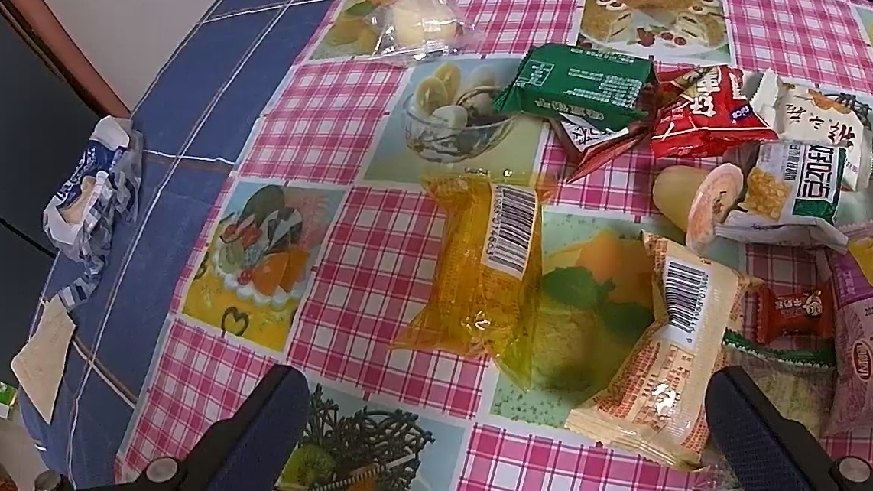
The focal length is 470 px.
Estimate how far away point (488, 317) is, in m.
0.211
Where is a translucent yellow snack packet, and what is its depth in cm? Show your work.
Location: (487, 277)
Endpoints: (463, 355), (499, 183)
Span in the image = sqrt((499 - 463)**2 + (355 - 183)**2) = 176 px
Real span ~ 8.3 cm
Distance = focal length * real span / span in the image = 470 * 8.3 / 176 = 22.2 cm
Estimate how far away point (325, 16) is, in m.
0.432
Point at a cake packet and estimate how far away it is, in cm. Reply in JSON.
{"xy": [793, 187], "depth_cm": 20.5}
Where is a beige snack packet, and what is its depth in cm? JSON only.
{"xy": [652, 408], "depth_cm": 17.2}
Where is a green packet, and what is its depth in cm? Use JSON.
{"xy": [602, 87], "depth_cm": 23.6}
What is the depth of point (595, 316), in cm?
23.3
